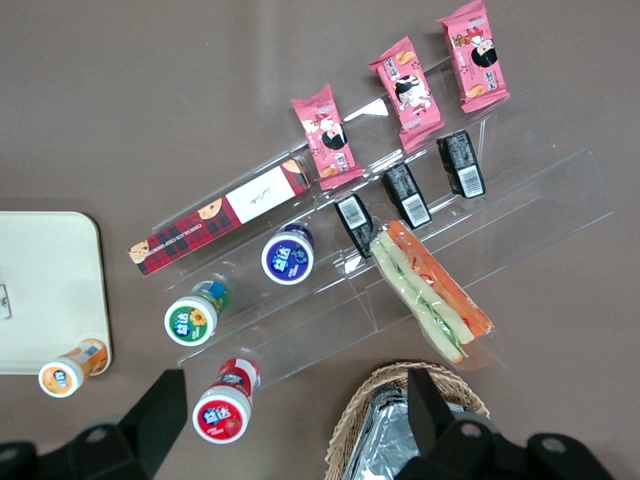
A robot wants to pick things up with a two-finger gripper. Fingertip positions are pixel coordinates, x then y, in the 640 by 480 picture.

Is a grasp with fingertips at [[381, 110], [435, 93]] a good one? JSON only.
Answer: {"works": true}

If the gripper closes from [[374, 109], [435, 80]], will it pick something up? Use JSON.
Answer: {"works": true}

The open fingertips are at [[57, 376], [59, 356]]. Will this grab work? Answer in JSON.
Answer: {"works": false, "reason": "too_narrow"}

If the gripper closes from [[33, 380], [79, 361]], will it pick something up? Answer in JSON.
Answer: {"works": false, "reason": "finger_hits_object"}

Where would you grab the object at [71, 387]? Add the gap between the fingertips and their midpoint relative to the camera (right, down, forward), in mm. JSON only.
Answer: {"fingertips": [[55, 350], [89, 387]], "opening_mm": 75, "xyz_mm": [-373, 191, 566]}

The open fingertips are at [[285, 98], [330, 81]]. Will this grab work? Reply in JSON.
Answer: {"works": false, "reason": "slips"}

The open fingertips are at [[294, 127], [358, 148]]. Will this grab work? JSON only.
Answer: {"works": true}

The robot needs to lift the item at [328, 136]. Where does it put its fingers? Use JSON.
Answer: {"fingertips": [[295, 130], [359, 148]]}

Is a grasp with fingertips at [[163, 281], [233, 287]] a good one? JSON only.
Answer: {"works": false, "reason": "slips"}

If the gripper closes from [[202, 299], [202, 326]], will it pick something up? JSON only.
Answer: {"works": false, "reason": "too_narrow"}

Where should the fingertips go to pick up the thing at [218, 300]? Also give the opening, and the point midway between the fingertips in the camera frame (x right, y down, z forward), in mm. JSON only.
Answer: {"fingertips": [[174, 291], [223, 334]], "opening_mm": 77, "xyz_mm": [-148, 86, 456]}

